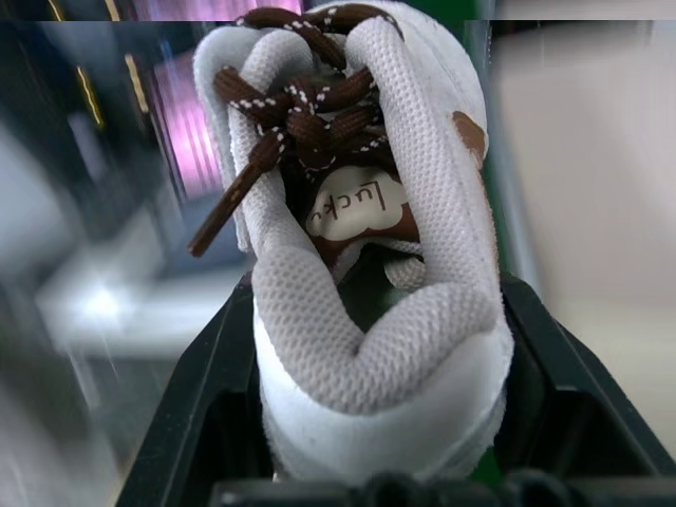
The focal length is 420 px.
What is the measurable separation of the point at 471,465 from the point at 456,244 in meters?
0.03

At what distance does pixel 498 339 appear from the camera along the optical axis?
60 millimetres

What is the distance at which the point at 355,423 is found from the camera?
0.06 metres

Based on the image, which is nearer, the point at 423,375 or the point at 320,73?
the point at 423,375

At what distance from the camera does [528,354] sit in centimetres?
6.4

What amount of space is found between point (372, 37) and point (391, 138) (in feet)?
0.06

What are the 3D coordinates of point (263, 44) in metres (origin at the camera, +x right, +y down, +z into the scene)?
(-0.014, -0.038, 0.075)

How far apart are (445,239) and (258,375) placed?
35 millimetres

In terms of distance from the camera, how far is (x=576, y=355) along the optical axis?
6.4cm

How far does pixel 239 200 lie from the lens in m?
0.07

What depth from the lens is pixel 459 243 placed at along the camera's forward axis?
6.2 cm

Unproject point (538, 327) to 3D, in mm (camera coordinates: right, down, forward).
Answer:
(32, 12, 67)

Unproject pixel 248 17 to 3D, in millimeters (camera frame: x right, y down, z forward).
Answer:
(-17, -46, 79)

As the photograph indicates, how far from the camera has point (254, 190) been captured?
75 mm

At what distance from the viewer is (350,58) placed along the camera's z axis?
3.08 inches

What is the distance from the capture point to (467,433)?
60mm

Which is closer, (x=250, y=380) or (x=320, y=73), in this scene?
(x=250, y=380)

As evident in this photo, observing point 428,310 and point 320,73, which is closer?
point 428,310

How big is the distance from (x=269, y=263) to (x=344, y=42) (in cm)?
4.7

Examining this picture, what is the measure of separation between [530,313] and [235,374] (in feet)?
0.16

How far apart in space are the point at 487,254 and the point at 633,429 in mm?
32
